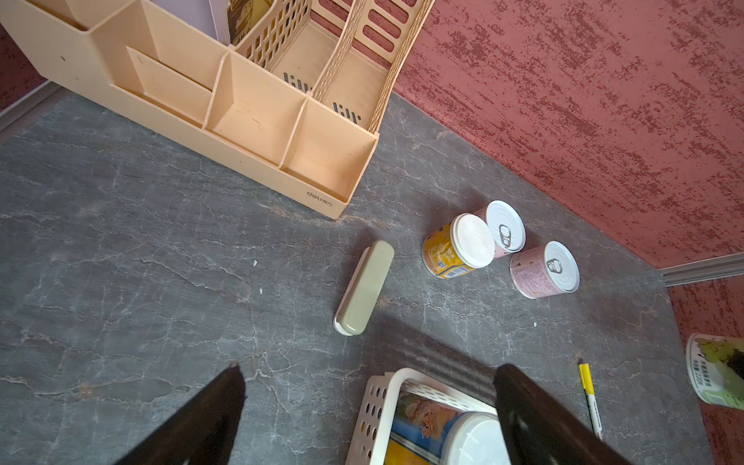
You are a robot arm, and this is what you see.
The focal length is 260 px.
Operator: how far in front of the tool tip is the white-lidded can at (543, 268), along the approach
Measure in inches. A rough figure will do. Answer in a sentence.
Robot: In the gripper's forward direction, the gap from the tips to the white-lidded can at (543, 268) measures 10 inches.
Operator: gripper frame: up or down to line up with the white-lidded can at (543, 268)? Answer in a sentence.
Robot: In the tool frame, the vertical direction toward the white-lidded can at (543, 268) is down.
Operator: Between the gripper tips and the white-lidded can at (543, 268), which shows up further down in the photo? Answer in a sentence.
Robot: In the photo, the gripper tips appear further down.
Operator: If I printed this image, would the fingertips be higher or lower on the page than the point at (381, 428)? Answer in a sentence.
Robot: In the image, the fingertips appear higher than the point at (381, 428).
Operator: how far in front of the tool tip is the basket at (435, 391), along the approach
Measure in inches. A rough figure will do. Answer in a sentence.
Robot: In the gripper's forward direction, the gap from the tips to the basket at (435, 391) measures 3 inches.
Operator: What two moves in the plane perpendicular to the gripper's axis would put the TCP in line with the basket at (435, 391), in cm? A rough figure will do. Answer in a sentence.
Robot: The in-plane displacement from the gripper axis to the basket at (435, 391) amounts to 6 centimetres right and 14 centimetres down.
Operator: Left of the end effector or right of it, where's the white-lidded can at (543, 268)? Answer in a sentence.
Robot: Horizontally, the white-lidded can at (543, 268) is offset from the gripper to the right.
